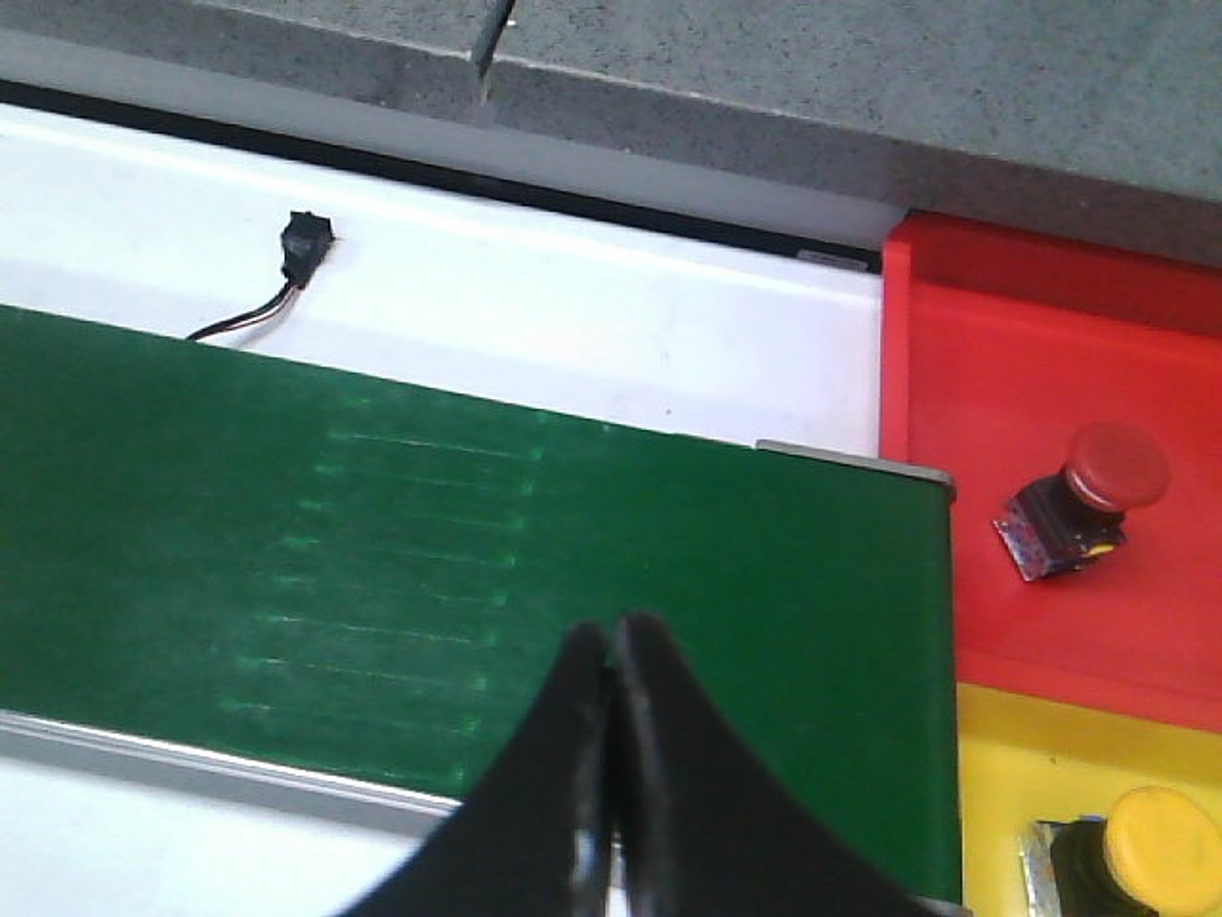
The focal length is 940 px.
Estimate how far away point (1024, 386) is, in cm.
48.3
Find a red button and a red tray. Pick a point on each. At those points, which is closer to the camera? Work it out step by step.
Red button: at (1117, 472), depth ≈ 36.6 cm
Red tray: at (1020, 335), depth ≈ 50.2 cm
Comparison: 36.6 < 50.2
Closer: red button
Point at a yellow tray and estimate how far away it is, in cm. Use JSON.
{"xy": [1037, 759], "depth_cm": 37.8}
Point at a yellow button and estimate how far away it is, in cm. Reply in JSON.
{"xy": [1159, 841], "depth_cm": 29.2}
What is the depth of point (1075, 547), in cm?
39.2
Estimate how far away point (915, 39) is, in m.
0.48
